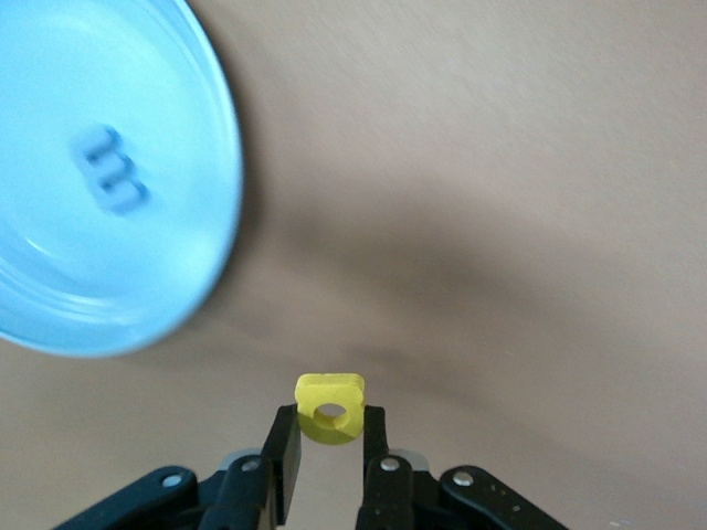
**Depth ordering question: pixel (101, 294) in front of pixel (209, 55) relative to the camera?
1) Yes
2) No**
2

**I'd like the distance from the camera to pixel (117, 20).
1) 8.6 centimetres
2) 18.7 centimetres**
2

**From this vantage point, how far off is pixel (378, 226)?
1) 4.6 centimetres
2) 41.9 centimetres
3) 9.6 centimetres
4) 20.1 centimetres**
4

